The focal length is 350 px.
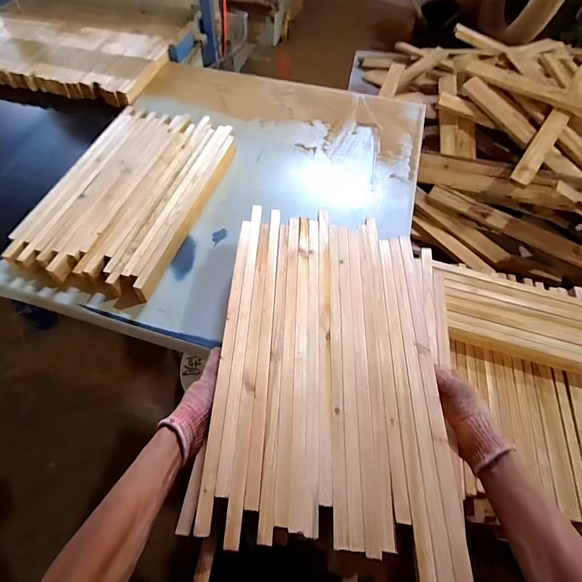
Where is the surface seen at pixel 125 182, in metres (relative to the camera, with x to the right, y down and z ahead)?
(-0.386, -0.253, 0.772)

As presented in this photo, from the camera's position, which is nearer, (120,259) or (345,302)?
(345,302)

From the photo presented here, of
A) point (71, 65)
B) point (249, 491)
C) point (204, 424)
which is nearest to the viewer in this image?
point (249, 491)

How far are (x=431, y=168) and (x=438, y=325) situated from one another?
68.9cm

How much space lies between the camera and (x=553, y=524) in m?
0.434

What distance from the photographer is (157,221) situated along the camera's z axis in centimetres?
71.9

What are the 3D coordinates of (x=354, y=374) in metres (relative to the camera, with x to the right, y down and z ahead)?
(0.090, 0.122, 0.530)

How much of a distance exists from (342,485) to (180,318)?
39.1 centimetres

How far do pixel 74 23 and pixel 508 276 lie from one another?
166.1 cm

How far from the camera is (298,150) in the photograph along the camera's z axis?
3.038 feet

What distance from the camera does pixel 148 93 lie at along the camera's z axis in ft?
3.330

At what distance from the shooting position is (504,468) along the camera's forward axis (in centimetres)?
48.0

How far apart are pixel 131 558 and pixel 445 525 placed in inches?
14.12

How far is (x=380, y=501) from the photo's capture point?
44.9 centimetres

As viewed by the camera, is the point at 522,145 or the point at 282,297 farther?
the point at 522,145

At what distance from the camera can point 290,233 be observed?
0.655 meters

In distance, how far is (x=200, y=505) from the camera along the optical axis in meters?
0.421

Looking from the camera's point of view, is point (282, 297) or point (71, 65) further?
point (71, 65)

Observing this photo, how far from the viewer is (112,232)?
70.1cm

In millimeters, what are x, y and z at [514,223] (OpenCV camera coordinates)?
(622, -193, 1052)

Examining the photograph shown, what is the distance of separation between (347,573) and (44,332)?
159.6 cm

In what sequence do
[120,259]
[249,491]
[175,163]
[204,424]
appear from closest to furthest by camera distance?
[249,491]
[204,424]
[120,259]
[175,163]

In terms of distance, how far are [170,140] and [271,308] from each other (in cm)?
56.3
